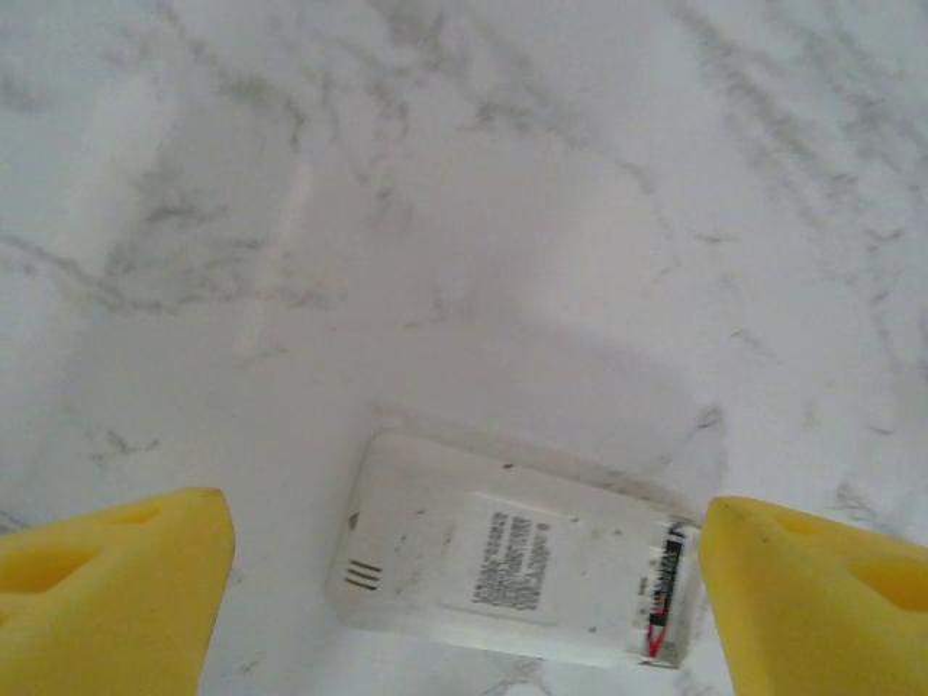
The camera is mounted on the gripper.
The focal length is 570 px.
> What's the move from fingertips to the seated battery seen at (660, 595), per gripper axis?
6.4 centimeters to the right, 9.2 centimeters down and 5.5 centimeters forward from the fingertips.
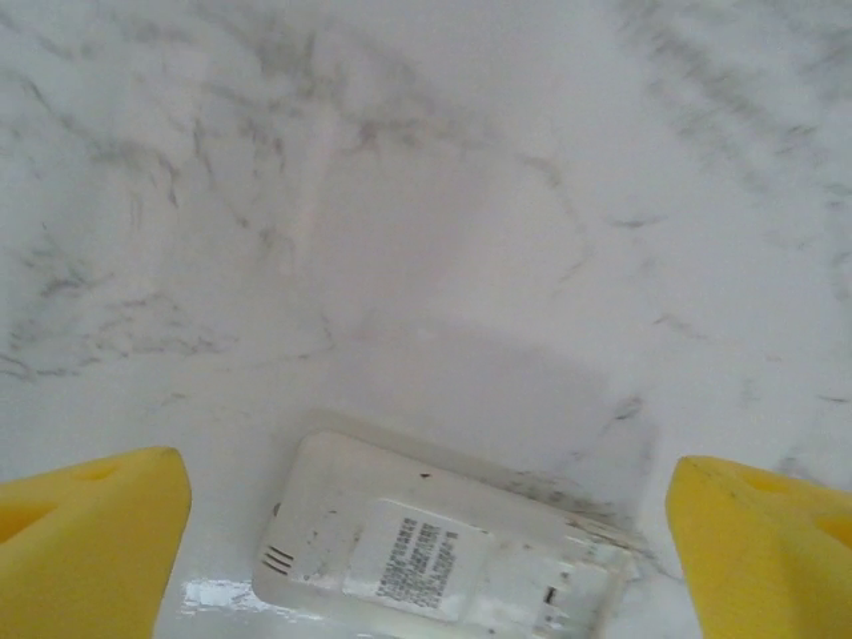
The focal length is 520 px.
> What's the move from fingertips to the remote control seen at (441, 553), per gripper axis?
0.4 centimeters to the right, 7.4 centimeters down and 3.8 centimeters forward from the fingertips.
